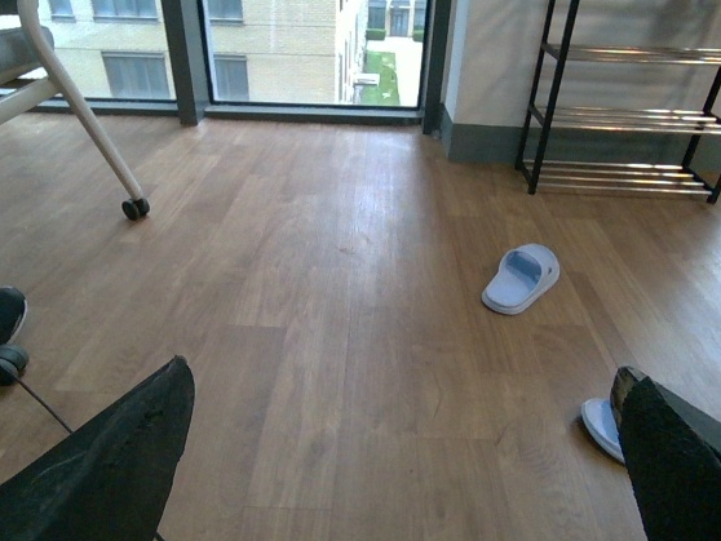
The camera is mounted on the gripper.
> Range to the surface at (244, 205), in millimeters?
1272 millimeters
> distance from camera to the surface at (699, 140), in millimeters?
1499 millimeters
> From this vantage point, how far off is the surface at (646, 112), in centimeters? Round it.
150 centimeters
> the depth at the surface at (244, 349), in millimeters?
816 millimeters
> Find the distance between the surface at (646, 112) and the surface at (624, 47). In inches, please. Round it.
10 inches
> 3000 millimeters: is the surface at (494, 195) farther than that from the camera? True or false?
False
